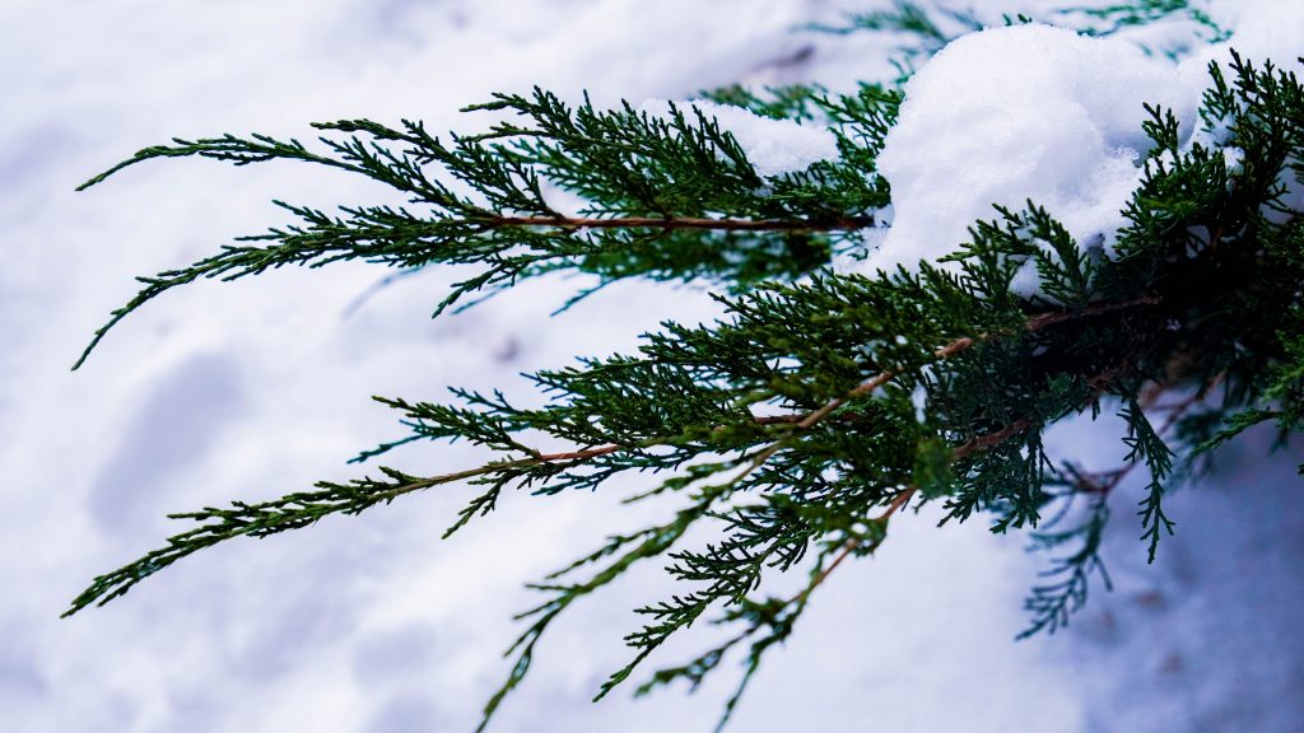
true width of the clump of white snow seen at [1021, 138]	8.7 cm
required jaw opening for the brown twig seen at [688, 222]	0.3 cm
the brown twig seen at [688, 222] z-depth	36.3 cm
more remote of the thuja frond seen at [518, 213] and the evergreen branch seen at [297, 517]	The thuja frond
